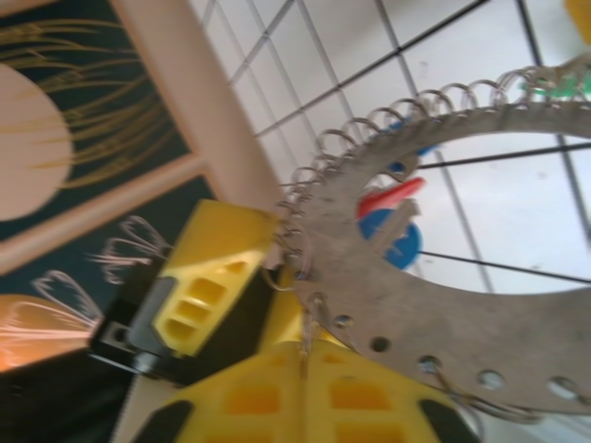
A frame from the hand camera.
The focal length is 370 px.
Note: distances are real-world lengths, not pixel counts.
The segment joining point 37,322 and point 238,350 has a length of 607 millimeters.
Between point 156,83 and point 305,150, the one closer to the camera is point 305,150.
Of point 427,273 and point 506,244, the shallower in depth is point 506,244.
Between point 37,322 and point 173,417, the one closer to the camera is point 173,417.
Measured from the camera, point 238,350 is 170 millimeters away.
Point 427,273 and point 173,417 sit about 402 millimeters from each other.
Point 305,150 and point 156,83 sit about 327 millimeters from each other.
